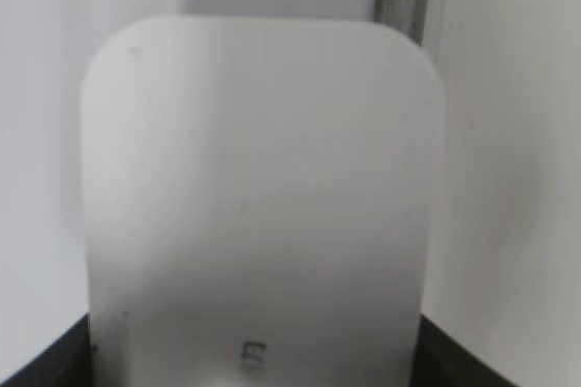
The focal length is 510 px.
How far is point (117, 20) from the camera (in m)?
0.153
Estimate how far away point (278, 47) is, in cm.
7.8
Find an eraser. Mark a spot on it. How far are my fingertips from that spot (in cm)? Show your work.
Where the fingertips would meet: pixel (247, 333), depth ~ 12.1 cm
Eraser: pixel (261, 226), depth ~ 8.5 cm
Forward = object depth - fingertip depth = 8.5 - 12.1 = -3.6 cm
Right of the fingertips ~ 0.3 cm
Down from the fingertips ~ -2.6 cm
Straight-line distance = sqrt(forward**2 + right**2 + down**2) = sqrt((-3.6)**2 + 0.3**2 + (-2.6)**2) = 4.5 cm
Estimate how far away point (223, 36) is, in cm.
7.8
